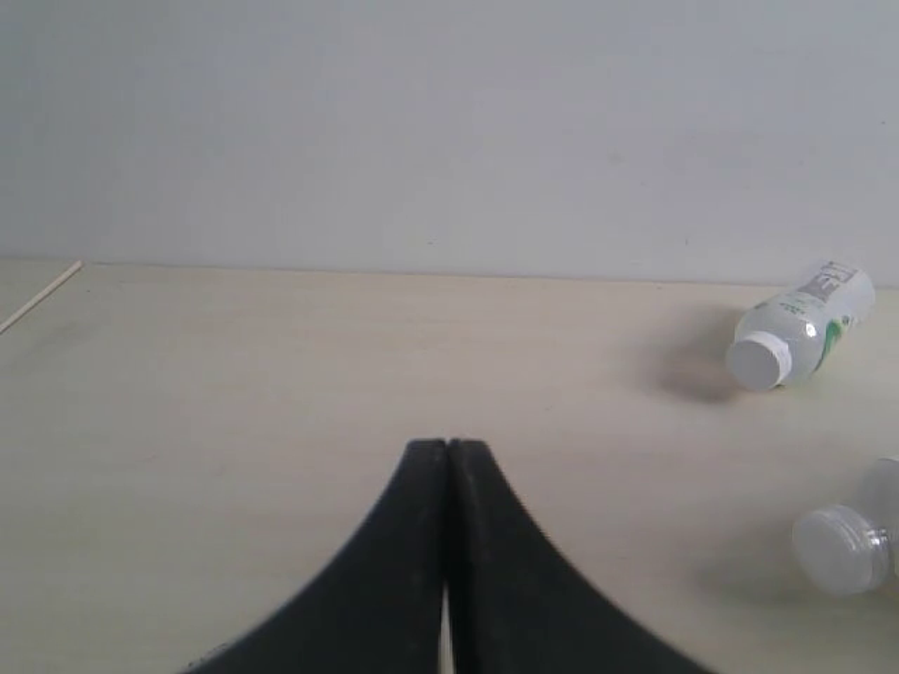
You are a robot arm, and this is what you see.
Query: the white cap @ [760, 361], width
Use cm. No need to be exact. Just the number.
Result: 4
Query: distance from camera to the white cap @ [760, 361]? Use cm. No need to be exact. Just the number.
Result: 49
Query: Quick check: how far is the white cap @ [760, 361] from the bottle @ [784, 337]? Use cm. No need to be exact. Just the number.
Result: 3
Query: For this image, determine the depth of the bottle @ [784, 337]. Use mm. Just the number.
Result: 497
